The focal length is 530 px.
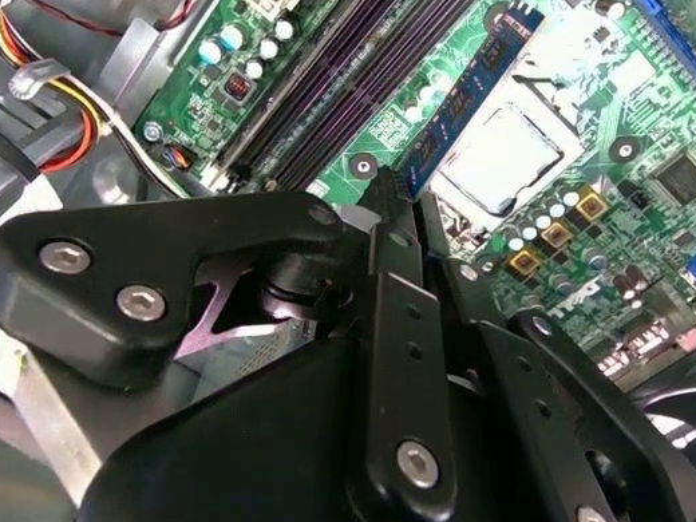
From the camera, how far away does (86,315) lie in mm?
70

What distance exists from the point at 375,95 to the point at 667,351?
0.186m

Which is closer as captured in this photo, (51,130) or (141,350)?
(141,350)

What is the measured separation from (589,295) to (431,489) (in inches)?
8.52

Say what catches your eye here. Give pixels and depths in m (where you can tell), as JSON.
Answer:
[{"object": "processor", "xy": [506, 159], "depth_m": 0.210}, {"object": "ram", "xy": [473, 91]}]

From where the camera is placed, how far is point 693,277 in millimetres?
240

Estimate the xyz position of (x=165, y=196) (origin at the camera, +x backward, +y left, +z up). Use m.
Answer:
(-0.238, 0.082, 0.029)

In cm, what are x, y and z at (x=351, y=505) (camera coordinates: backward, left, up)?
(-6.6, 0.0, -3.0)

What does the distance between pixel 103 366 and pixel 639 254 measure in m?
0.237

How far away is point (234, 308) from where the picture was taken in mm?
114

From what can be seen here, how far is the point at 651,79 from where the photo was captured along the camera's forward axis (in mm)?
196

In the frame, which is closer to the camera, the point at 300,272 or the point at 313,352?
the point at 313,352

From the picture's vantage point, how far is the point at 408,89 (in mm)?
202

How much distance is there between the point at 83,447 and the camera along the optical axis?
68 mm

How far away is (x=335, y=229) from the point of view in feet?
0.369

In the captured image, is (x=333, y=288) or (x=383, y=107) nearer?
(x=333, y=288)

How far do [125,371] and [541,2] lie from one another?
7.17 inches

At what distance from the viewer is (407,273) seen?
111mm
